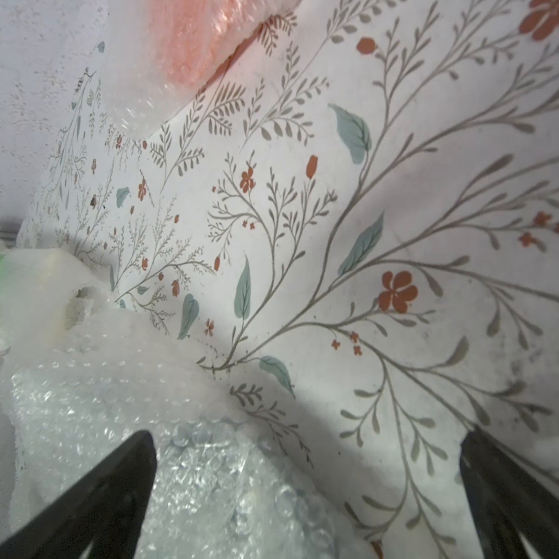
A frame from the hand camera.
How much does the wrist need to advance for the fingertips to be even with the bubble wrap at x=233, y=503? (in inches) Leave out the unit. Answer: 0.7
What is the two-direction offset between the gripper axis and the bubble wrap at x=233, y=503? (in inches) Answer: 1.3 to the left / 2.3 down
